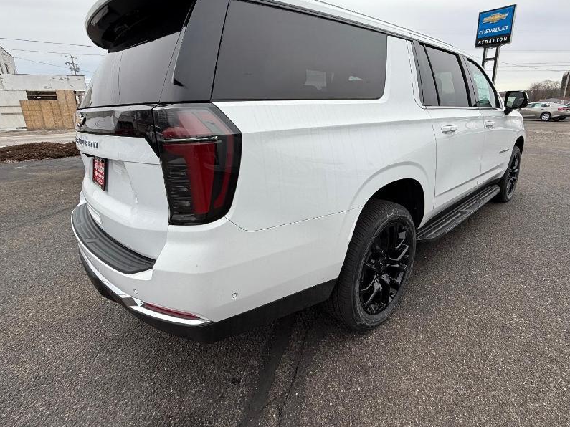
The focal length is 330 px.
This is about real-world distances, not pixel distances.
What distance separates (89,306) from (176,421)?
4.54ft

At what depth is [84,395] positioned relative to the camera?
1.87 m

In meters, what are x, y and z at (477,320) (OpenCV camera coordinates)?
(1.31, 0.73, 2.16)

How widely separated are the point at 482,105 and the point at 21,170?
9.61 metres

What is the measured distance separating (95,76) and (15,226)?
3.23m

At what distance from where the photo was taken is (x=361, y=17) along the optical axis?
6.07 feet

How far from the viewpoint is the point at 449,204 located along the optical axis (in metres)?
2.82

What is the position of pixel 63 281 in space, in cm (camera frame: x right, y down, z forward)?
(-187, 57, 304)

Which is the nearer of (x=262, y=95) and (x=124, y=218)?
(x=262, y=95)

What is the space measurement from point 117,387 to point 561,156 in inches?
430

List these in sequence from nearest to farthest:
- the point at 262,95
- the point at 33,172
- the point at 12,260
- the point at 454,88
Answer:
1. the point at 262,95
2. the point at 454,88
3. the point at 12,260
4. the point at 33,172

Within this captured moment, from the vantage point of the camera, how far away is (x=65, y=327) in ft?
7.99

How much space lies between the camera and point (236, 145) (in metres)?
1.24

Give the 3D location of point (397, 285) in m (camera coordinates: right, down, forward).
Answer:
(0.80, 0.50, 2.27)

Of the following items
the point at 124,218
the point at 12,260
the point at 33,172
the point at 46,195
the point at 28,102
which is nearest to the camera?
the point at 124,218

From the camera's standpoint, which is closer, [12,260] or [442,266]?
[442,266]

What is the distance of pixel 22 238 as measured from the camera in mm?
3999

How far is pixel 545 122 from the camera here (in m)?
22.9

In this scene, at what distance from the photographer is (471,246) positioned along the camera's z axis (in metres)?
3.19

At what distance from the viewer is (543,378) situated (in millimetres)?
1673

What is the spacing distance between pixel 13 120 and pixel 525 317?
113 feet

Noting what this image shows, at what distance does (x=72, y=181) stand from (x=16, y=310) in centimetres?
475

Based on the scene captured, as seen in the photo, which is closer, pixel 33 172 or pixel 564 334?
pixel 564 334
